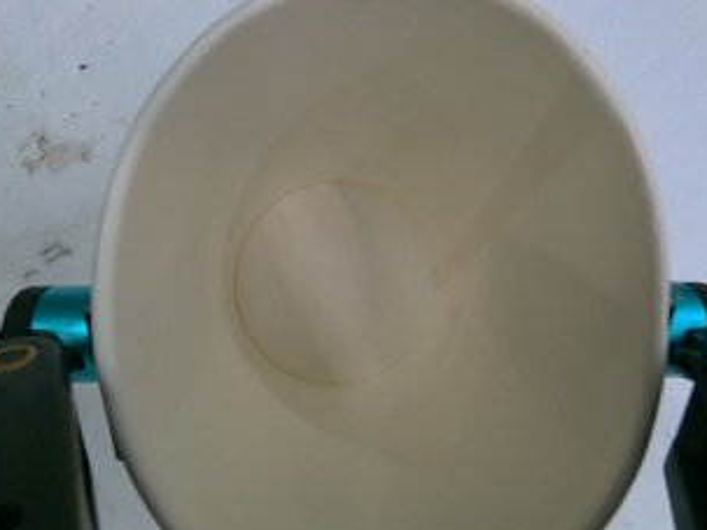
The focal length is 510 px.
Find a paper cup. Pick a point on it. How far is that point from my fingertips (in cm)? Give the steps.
Where the fingertips would meet: at (354, 318), depth ~ 11.2 cm
Paper cup: at (381, 293), depth ~ 11.3 cm
Ahead = object depth - fingertip depth = 11.3 - 11.2 = 0.1 cm
Right of the fingertips ~ 0.6 cm
Down from the fingertips ~ -0.6 cm
Total distance = sqrt(ahead**2 + right**2 + down**2) = sqrt(0.1**2 + 0.6**2 + (-0.6)**2) = 0.9 cm
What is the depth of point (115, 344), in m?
0.064
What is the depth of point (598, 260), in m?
0.076
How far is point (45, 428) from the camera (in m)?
0.053
